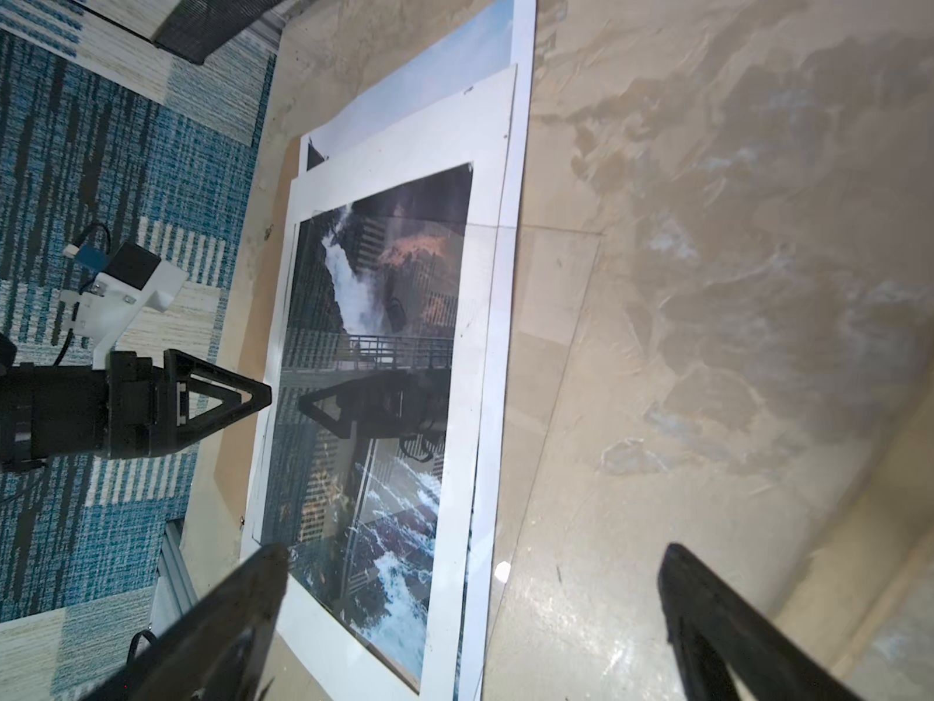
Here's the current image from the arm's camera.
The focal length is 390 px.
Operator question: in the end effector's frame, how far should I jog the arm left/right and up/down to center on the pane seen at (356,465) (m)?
left 0.083 / down 0.118
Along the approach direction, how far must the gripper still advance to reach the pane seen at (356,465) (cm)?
16.3
